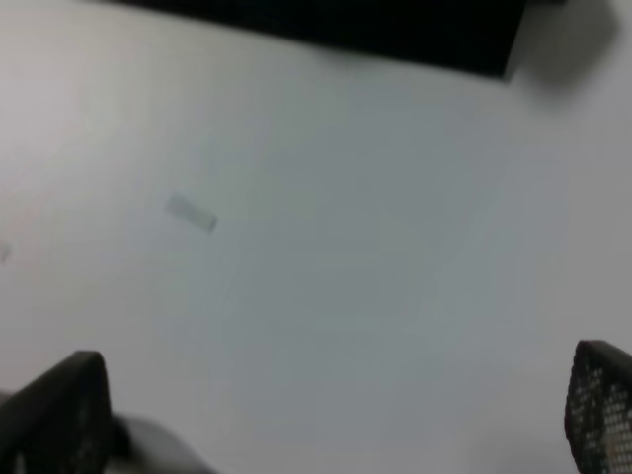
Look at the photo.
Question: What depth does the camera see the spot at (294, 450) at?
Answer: Looks like 34.7 cm.

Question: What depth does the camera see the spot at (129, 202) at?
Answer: Looks like 34.8 cm.

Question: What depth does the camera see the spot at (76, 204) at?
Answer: Looks like 34.9 cm.

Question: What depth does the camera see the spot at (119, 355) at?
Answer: Looks like 35.0 cm.

